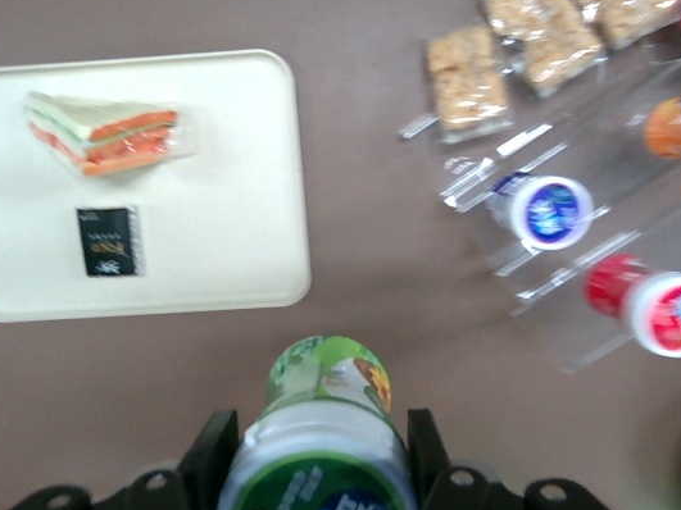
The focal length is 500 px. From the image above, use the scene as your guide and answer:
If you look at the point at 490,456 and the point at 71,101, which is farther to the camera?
the point at 490,456

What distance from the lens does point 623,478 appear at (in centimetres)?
58.6

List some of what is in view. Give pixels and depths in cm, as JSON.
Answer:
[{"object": "green gum", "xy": [319, 464], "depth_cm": 12.2}]

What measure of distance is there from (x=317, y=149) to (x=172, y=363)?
0.295m

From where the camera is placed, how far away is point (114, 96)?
0.513 meters

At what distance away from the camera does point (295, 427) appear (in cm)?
12.7

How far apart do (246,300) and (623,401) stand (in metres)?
0.454

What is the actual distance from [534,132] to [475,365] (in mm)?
265

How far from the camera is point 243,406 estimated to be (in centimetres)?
58.2

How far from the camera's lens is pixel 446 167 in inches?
20.34

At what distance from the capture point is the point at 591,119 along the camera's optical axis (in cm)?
50.0

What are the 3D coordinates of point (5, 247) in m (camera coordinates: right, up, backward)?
(-0.367, 0.008, -0.550)

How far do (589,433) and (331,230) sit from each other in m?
0.392

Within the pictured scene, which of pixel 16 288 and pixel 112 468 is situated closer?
pixel 16 288

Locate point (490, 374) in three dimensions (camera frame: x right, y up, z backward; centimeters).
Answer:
(17.4, -13.9, -56.3)

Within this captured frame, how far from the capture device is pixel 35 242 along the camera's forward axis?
0.547m

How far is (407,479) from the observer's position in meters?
0.125

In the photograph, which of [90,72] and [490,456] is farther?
[490,456]
